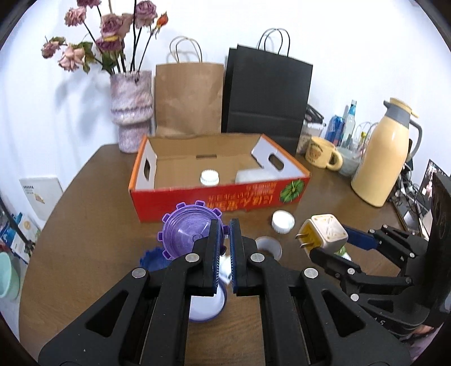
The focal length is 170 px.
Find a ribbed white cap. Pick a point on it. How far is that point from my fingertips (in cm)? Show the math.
Where the fingertips would meet: pixel (223, 223), depth ~ 13.1 cm
Ribbed white cap: pixel (209, 177), depth ~ 36.7 cm
Forward = object depth - fingertip depth = 36.7 - 13.1 = 23.6 cm
Right of the fingertips ~ -3.2 cm
Down from the fingertips ~ -3.7 cm
Straight-line distance = sqrt(forward**2 + right**2 + down**2) = sqrt(23.6**2 + (-3.2)**2 + (-3.7)**2) = 24.1 cm
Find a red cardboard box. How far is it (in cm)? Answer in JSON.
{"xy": [168, 168], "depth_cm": 40.5}
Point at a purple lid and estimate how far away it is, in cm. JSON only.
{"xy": [187, 225], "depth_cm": 12.5}
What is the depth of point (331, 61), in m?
0.485
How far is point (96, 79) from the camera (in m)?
0.390
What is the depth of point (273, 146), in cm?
43.4
